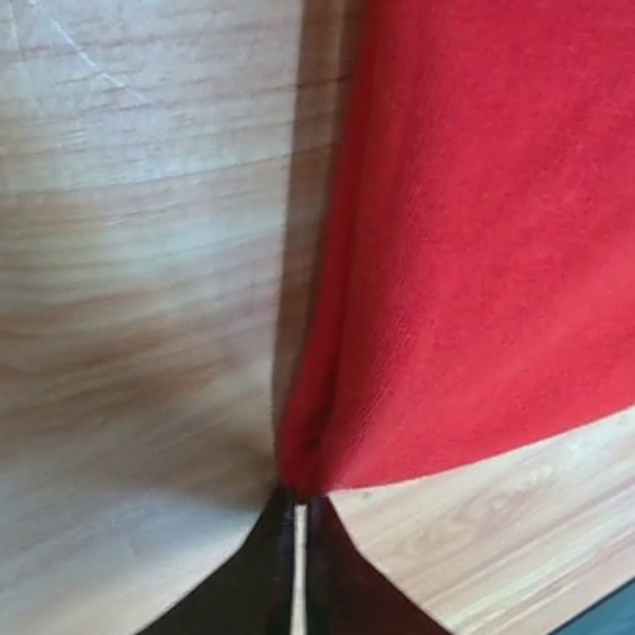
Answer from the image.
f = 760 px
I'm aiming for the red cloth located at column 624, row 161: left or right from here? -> right
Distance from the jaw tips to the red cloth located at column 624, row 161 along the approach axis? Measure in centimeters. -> about 3.8 centimeters
